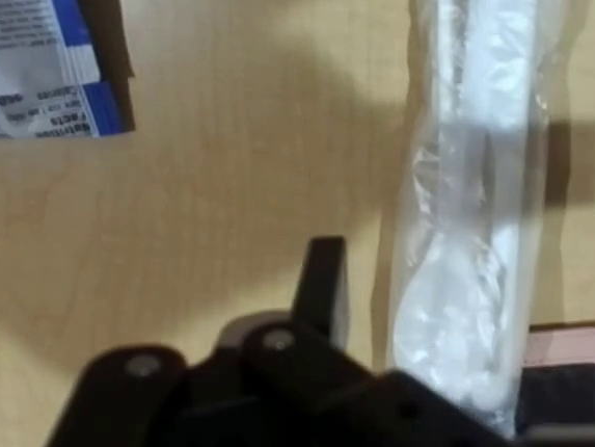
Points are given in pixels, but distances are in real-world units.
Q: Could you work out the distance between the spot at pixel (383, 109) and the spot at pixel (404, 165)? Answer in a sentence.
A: I get 2.0 cm.
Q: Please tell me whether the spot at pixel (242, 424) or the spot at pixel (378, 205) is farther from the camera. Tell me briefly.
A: Looks like the spot at pixel (378, 205).
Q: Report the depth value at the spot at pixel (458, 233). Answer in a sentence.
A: That's 23.6 cm.
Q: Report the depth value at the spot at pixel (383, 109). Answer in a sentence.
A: It's about 25.0 cm away.
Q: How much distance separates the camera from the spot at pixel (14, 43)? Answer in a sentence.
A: It's 26.0 cm away.
